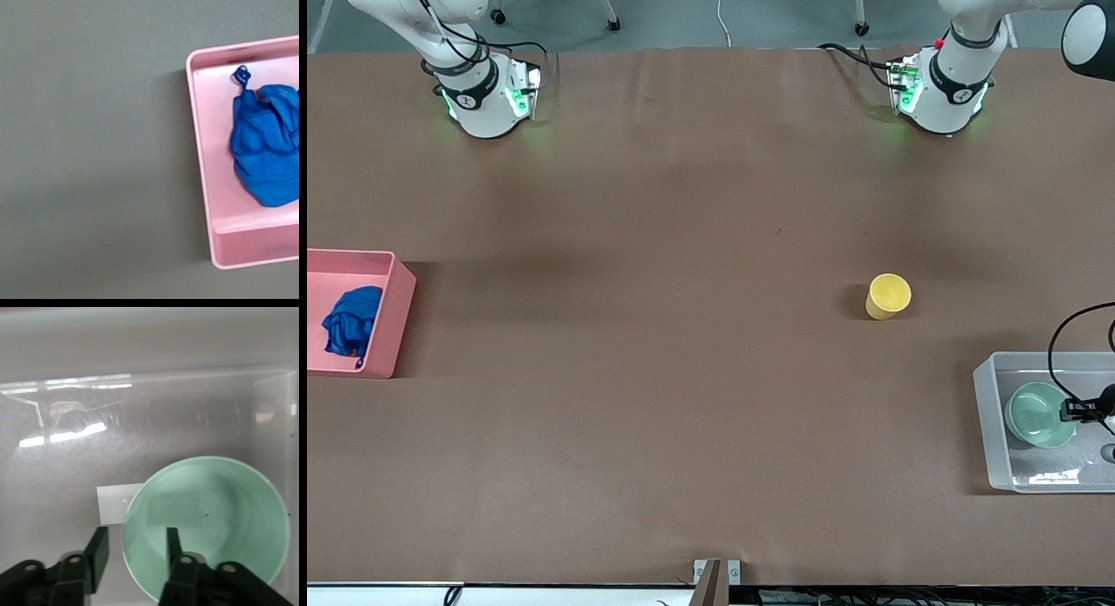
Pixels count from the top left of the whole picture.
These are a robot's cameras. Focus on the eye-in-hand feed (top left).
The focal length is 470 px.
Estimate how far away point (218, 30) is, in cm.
57.0
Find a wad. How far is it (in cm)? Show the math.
Position in the image: (278, 143)
Endpoints: (278, 207), (283, 84)
Apparent span = sqrt((283 - 278)^2 + (207 - 84)^2) = 123 px
True span: about 15.3 cm
Depth = focal length * true span / apparent span = 470 * 15.3 / 123 = 58.5 cm
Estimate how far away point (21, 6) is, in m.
0.570
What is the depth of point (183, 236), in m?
0.628
